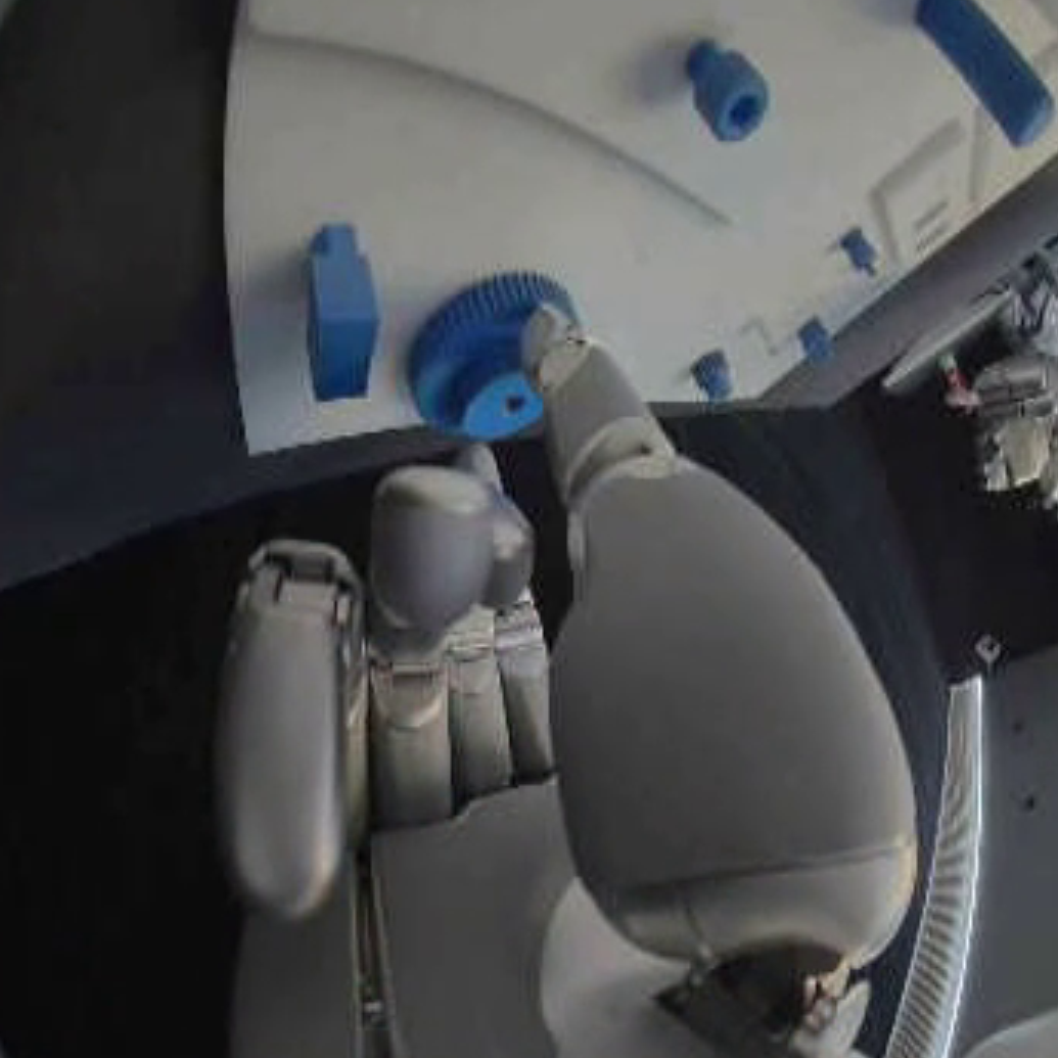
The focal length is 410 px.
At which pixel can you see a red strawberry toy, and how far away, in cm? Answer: I can't find the red strawberry toy in this picture.
Give the pixel coordinates of a small blue block. Answer: (338,311)
